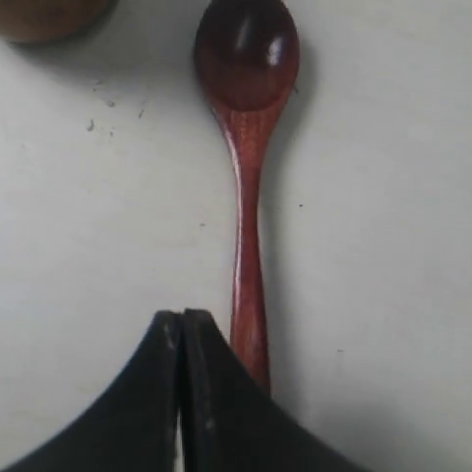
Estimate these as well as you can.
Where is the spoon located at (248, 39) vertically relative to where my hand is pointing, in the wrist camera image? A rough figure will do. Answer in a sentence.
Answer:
You need 70 mm up.
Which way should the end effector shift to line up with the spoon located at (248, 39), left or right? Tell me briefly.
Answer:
Right, judging by the image.
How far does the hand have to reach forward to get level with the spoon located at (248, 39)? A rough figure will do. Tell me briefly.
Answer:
97 mm forward.
